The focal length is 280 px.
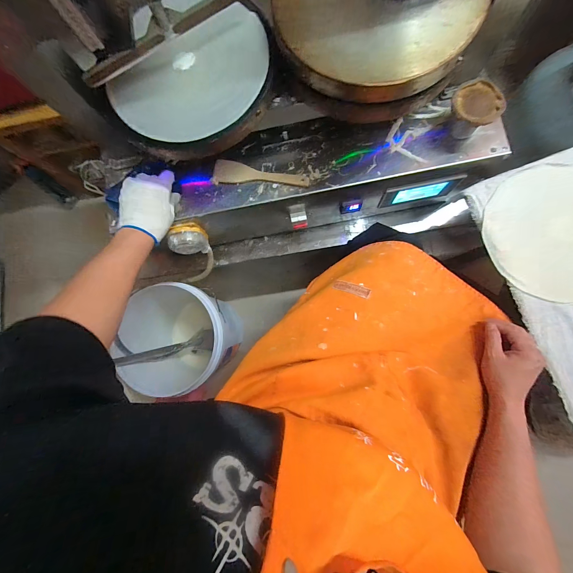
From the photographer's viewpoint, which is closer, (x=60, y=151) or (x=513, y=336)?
(x=513, y=336)

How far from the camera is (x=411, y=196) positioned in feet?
2.19

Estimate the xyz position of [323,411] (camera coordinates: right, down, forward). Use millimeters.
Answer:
(50, 168, 380)

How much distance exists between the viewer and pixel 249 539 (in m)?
0.20

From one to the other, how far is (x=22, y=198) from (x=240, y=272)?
100.0 centimetres

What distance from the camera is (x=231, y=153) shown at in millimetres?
603

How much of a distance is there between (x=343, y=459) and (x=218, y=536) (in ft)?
0.44

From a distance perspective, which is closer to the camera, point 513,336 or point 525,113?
point 513,336

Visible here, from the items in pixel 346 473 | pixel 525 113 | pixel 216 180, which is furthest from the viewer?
pixel 525 113

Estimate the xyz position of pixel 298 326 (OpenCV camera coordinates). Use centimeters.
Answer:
(2.1, 7.0, 49.8)

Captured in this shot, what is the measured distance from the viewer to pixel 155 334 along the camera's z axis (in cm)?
90.8

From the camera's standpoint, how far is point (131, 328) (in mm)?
836

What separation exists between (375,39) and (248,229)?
0.50m

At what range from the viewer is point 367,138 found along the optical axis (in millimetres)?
583

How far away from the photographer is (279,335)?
497 millimetres

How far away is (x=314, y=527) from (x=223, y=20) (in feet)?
2.23

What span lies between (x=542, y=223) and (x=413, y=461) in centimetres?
50.1

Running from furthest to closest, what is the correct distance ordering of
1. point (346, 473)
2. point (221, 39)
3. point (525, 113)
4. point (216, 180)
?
point (525, 113) → point (216, 180) → point (221, 39) → point (346, 473)

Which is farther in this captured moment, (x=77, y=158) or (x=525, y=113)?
(x=77, y=158)

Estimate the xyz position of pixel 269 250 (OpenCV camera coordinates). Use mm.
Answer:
(-49, -101, 797)

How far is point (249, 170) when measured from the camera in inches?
23.64

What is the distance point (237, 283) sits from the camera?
109.2 cm

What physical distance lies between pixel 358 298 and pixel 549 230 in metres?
0.39
